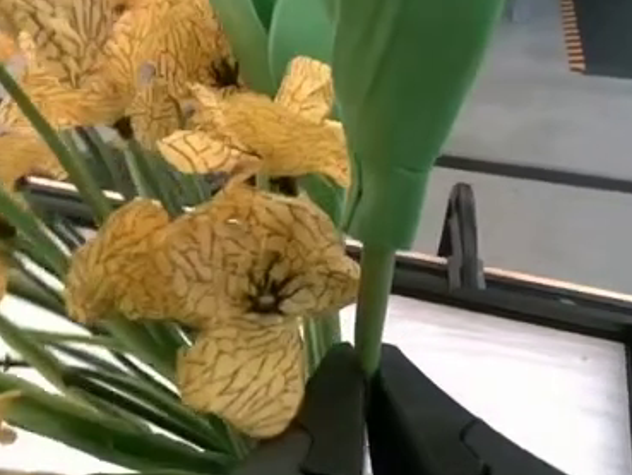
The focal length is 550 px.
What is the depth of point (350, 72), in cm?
7.5
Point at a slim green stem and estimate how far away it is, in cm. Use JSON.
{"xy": [379, 256], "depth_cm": 8.9}
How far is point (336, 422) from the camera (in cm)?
7.2
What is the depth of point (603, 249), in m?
1.548
